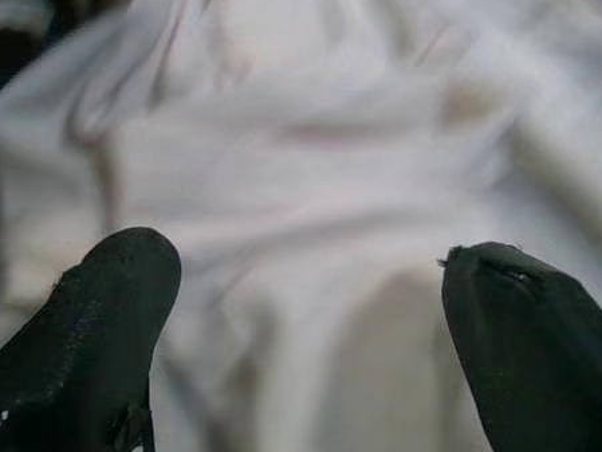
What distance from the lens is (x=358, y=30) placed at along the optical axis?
0.18 m

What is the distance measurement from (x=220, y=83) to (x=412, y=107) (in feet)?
0.21

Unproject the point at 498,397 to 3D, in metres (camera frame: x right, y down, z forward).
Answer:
(0.030, 0.026, 0.085)

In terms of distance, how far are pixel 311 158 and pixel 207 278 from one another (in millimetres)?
45

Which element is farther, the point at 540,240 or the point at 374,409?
the point at 540,240

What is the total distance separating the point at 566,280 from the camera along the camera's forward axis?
0.260 ft

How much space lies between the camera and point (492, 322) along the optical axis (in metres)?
0.09

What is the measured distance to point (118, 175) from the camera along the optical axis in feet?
0.37

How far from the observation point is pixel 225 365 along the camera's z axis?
0.10m

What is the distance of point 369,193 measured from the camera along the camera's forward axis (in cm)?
14.1

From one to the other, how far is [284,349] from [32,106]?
0.247 ft

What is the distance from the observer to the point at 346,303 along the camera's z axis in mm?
118

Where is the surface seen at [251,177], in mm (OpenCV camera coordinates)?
(-12, -11, 127)

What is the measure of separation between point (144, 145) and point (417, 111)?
0.09 metres

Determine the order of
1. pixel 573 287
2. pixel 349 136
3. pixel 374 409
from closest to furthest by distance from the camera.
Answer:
pixel 573 287 < pixel 374 409 < pixel 349 136

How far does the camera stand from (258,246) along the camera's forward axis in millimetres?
118

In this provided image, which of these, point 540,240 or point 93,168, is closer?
point 93,168

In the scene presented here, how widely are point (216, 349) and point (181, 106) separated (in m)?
0.06

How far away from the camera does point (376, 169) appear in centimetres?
14.7

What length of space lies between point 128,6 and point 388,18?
9.7 centimetres

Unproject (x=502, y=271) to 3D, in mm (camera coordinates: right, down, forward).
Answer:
(30, 7, 84)

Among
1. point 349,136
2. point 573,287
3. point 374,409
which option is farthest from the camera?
point 349,136
